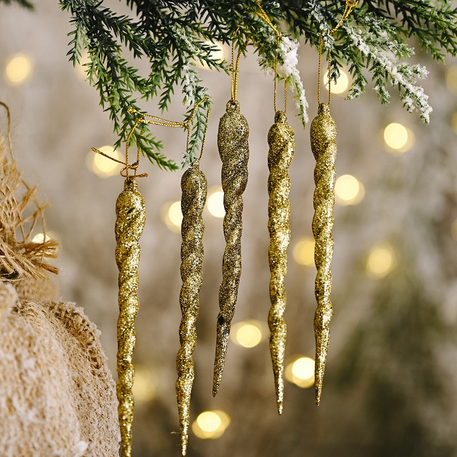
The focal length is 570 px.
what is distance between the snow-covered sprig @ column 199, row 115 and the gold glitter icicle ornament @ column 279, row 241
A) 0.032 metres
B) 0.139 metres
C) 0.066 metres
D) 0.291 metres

C) 0.066 metres

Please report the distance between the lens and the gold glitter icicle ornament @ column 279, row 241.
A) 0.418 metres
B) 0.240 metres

B) 0.240 metres

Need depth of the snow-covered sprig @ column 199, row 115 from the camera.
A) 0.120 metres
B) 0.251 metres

B) 0.251 metres

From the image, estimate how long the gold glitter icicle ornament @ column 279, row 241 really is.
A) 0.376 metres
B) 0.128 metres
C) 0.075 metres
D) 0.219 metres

B) 0.128 metres

